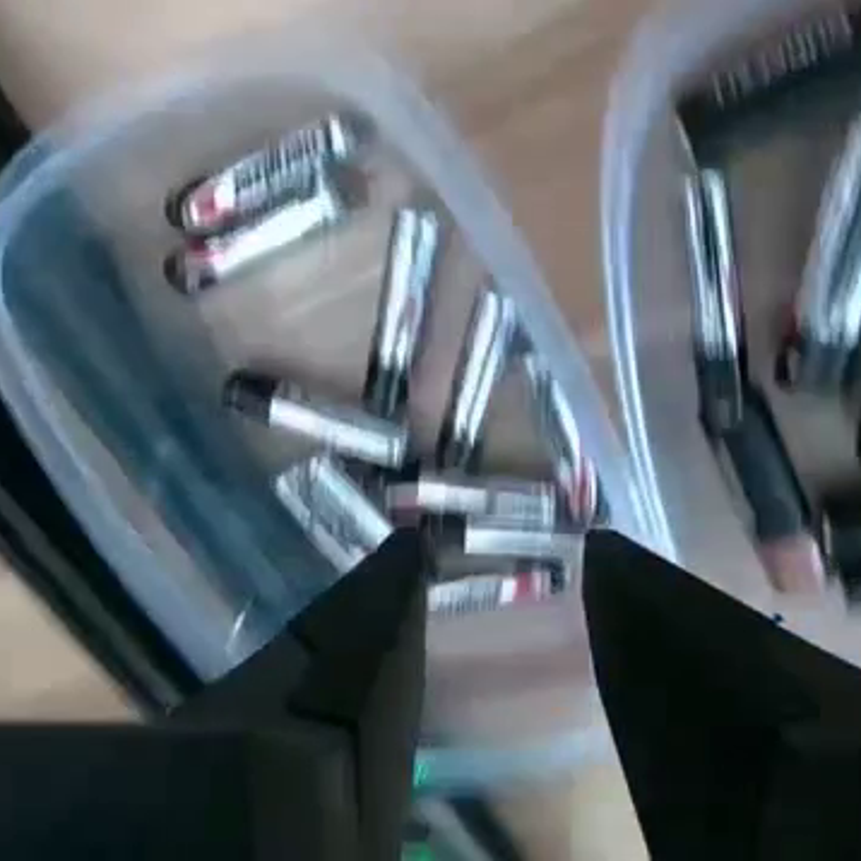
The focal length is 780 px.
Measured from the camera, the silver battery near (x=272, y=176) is 14.8 cm away.
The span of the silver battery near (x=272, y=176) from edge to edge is 1.1 cm.
